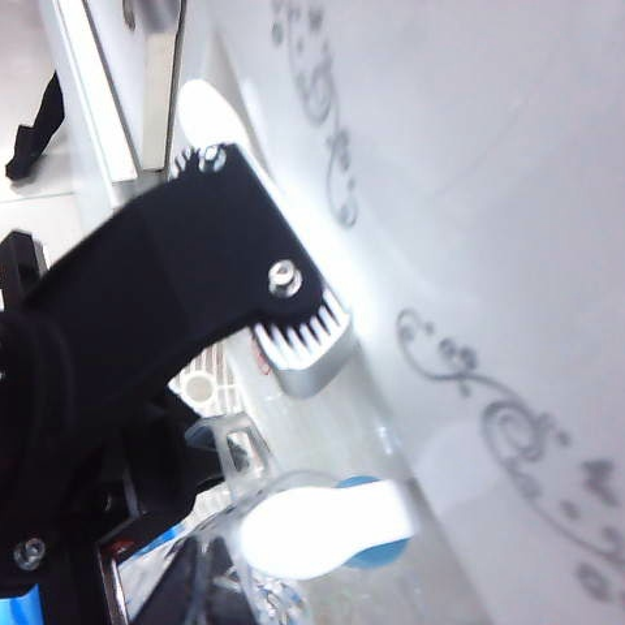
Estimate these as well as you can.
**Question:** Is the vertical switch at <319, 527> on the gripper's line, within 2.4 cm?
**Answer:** no

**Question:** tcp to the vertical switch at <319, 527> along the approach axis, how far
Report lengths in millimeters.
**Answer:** roughly 34 mm

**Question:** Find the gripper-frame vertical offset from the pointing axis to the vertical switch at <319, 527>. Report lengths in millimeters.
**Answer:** down by 39 mm

